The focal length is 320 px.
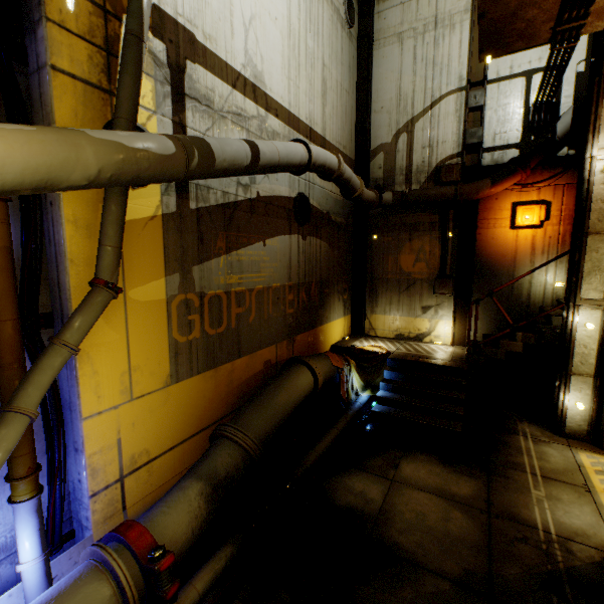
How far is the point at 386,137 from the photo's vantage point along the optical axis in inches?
432

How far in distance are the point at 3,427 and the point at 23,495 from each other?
1230 millimetres

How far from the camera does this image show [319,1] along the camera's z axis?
8.45 metres

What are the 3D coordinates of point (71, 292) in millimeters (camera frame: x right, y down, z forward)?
(-2720, -105, 3730)

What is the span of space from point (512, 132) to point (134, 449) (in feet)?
39.0

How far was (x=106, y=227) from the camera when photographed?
368 cm

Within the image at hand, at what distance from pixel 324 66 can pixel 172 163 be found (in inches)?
303

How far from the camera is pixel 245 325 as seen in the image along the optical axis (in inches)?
261

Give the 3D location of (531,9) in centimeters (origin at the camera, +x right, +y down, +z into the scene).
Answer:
(390, -499, 561)

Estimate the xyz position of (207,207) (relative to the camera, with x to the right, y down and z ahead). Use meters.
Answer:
(-1.63, -1.62, 5.51)

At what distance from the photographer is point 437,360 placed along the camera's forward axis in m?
8.99

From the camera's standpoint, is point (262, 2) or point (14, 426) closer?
point (14, 426)

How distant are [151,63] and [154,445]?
553 centimetres

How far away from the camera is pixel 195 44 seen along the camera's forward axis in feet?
16.6

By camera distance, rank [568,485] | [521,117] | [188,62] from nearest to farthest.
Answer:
[188,62] → [568,485] → [521,117]

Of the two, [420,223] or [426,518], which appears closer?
[426,518]

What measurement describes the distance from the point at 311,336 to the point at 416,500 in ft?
15.9

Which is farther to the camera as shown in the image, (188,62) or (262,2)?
(262,2)

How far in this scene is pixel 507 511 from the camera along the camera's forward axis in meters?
5.15

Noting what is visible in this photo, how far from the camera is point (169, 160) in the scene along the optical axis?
11.1ft

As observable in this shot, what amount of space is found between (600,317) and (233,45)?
9.00 metres

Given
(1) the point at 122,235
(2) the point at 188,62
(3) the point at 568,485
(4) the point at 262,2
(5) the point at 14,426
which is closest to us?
(5) the point at 14,426

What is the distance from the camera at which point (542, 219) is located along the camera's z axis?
906cm
